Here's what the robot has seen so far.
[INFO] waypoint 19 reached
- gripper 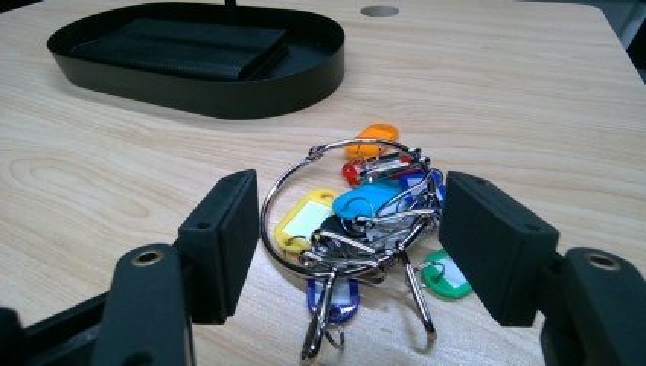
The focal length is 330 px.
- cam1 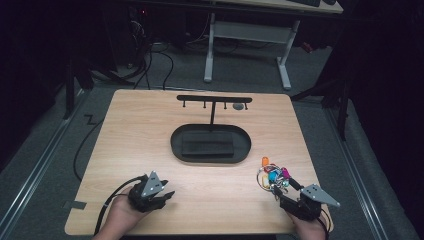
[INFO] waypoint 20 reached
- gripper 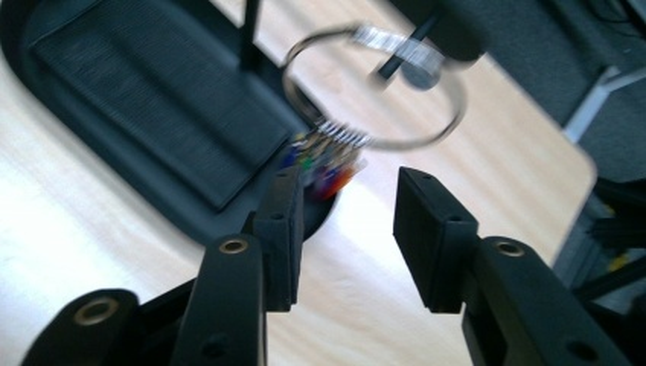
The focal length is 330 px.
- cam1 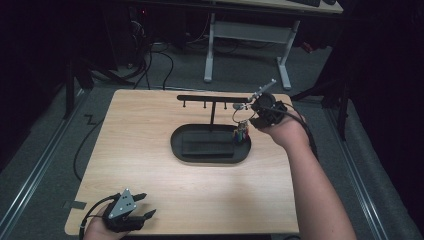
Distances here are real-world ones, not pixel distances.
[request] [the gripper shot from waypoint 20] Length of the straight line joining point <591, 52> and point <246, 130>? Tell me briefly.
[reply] The distance of point <591, 52> from point <246, 130> is about 173.8 centimetres.
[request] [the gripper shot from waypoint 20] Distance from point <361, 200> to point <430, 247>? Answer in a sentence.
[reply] Measured point to point, point <430, 247> and point <361, 200> are 23.4 centimetres apart.
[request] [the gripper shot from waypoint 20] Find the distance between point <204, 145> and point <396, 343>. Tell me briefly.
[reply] The distance of point <204, 145> from point <396, 343> is about 24.5 centimetres.
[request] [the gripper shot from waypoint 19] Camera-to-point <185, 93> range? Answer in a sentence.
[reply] From where the picture was taken, point <185, 93> is about 24.3 centimetres away.
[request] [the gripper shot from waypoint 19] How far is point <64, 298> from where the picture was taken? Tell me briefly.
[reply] The range from the camera to point <64, 298> is 14.8 centimetres.
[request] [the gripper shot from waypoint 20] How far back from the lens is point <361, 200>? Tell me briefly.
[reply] Along the camera's viewing axis, point <361, 200> is 31.4 centimetres out.
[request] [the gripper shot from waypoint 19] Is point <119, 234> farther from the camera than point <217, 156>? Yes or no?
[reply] no
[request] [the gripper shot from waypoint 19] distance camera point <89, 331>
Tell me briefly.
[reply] In camera coordinates, point <89, 331> has a depth of 6.3 centimetres.
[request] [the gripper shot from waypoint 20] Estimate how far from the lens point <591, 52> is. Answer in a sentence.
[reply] The distance from the camera to point <591, 52> comes out to 141.0 centimetres.
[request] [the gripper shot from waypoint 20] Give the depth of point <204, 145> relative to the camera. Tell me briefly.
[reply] The camera sees point <204, 145> at a depth of 28.2 centimetres.
